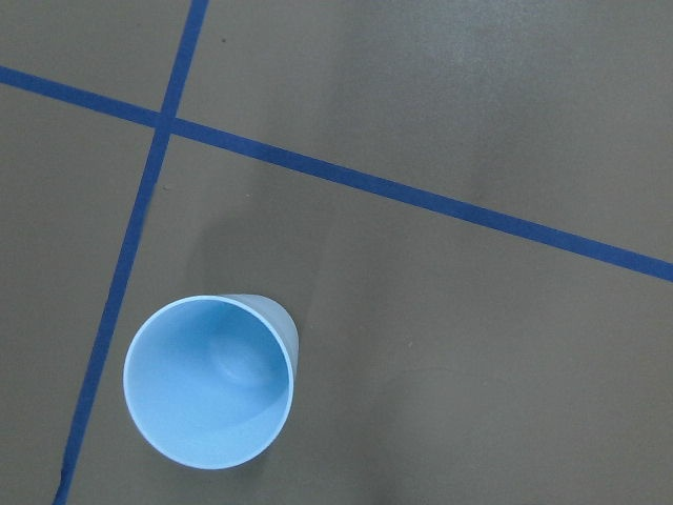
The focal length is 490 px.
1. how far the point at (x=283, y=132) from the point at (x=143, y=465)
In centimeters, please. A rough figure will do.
22 cm.
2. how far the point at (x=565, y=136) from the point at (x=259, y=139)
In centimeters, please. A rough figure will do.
18 cm.
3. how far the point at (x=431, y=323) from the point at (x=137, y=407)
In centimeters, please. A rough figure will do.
16 cm.
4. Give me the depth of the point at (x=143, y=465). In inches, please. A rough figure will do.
12 in.
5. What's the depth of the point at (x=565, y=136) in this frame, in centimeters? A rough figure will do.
28 cm.
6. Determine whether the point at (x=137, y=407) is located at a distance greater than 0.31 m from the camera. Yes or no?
No.
